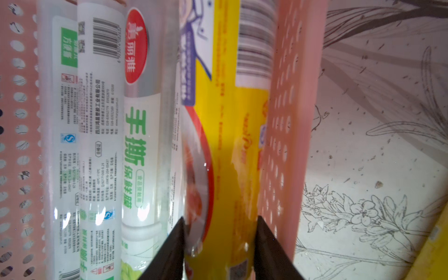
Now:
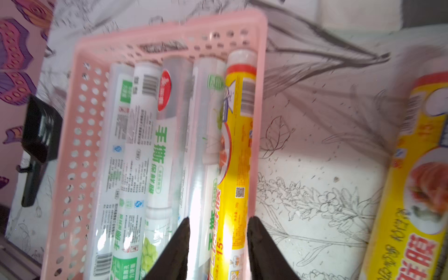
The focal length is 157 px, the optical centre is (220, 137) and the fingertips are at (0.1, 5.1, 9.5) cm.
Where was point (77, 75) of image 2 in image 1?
out of view
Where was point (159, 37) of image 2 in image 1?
out of view
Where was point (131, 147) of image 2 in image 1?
[87, 138]
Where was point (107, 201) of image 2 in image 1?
[64, 209]
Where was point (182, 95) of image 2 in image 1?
[166, 56]
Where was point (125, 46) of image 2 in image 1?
out of view
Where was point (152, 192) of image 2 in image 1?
[129, 206]
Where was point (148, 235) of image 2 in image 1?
[129, 260]
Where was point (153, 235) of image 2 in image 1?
[136, 261]
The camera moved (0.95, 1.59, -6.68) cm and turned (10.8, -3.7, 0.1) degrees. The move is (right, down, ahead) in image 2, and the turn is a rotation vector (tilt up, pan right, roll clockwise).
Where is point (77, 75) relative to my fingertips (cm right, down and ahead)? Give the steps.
Match in image 1: out of view, so can't triangulate
Estimated depth ≈ 21.5 cm
Right of the camera ≈ -19.6 cm
Down from the camera ≈ -8.0 cm
Offset = (right, down, depth) − fingertips = (-19.6, -8.0, 21.5) − (0.1, 5.1, 9.5) = (-19.7, -13.1, 12.0) cm
Between the fingers? no
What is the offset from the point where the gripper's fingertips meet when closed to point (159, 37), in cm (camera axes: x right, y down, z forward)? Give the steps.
Match in image 1: out of view, so can't triangulate
Estimated depth ≈ 18.5 cm
Right of the camera ≈ -7.2 cm
Down from the camera ≈ -10.9 cm
Offset = (right, down, depth) − fingertips = (-7.2, -10.9, 18.5) − (0.1, 5.1, 9.5) = (-7.3, -16.0, 9.0) cm
Between the fingers? no
